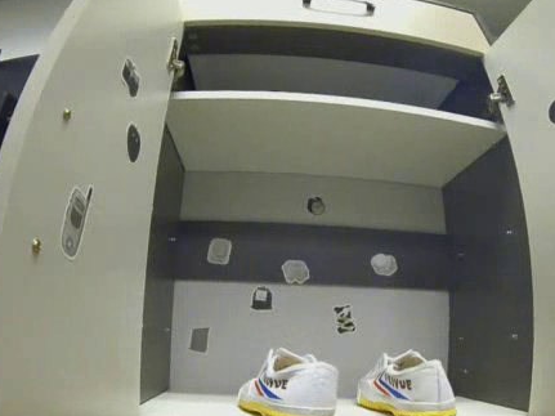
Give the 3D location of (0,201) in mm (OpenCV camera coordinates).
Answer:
(-140, -13, 180)

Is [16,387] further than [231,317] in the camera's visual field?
No

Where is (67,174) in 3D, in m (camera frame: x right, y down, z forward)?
(-0.137, -0.033, 0.251)

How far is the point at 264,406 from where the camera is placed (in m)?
0.396

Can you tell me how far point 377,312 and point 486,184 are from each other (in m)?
0.330

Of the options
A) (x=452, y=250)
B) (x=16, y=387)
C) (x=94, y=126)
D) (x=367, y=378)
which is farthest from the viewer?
(x=452, y=250)

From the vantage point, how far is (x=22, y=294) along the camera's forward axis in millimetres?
189

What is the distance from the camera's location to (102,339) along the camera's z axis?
0.974 ft

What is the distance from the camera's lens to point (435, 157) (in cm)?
69.5

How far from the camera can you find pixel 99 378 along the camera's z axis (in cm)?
28.3

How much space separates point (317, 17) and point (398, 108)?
23.3cm

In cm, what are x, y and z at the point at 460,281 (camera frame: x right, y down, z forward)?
(33.8, 13.5, 69.6)

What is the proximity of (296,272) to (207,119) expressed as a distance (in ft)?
1.123

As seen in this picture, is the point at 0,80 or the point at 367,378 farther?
the point at 0,80

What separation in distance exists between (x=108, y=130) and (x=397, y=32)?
52.5cm

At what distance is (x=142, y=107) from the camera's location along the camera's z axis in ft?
1.381

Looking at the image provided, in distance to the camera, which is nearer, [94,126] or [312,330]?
[94,126]

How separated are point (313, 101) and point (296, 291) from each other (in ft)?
1.240

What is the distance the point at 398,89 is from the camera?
772 millimetres

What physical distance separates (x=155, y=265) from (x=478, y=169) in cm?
56.6

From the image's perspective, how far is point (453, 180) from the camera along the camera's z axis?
763 millimetres

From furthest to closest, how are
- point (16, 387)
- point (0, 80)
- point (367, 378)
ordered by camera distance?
point (0, 80) → point (367, 378) → point (16, 387)

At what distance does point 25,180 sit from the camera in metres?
0.199
